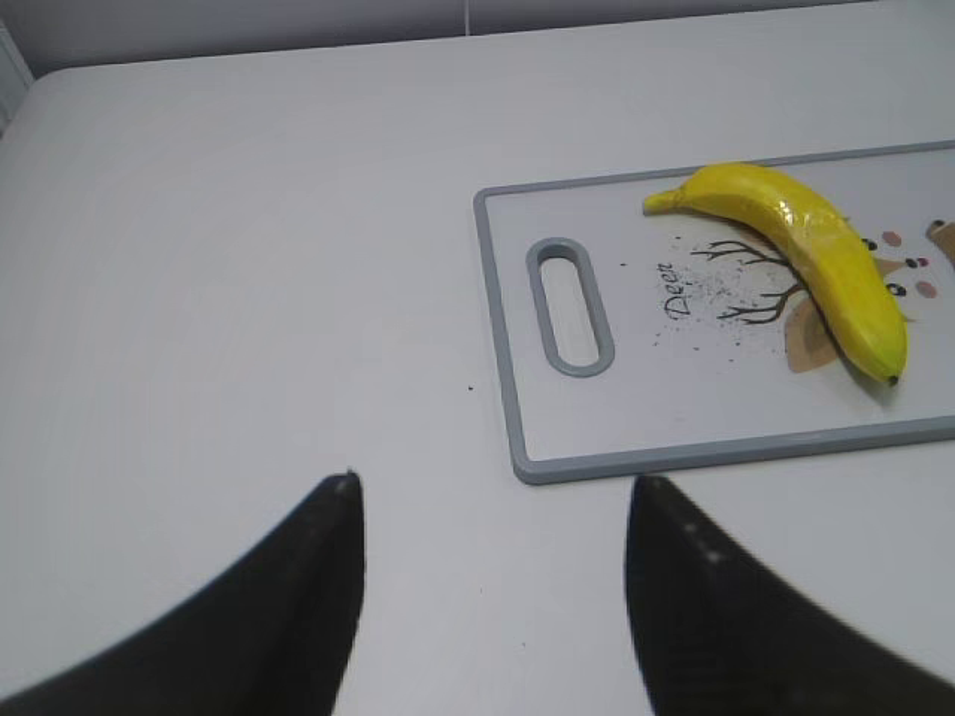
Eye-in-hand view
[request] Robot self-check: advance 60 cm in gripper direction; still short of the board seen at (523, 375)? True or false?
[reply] False.
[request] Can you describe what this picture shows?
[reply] A yellow banana lies on a grey-rimmed white cutting board with a deer design, on a white table in front of two dark gripper fingers.
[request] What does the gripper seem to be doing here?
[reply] Possibly picking up or placing a banana
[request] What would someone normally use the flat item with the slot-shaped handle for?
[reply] Cutting food on
